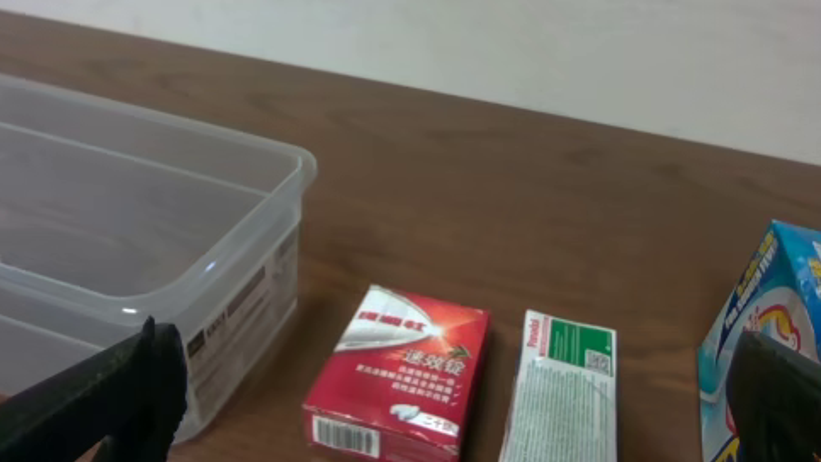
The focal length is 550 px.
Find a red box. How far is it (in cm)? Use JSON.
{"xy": [390, 394], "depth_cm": 24.6}
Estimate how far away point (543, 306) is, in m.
0.353
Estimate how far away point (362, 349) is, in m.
0.269
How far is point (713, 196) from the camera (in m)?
0.497
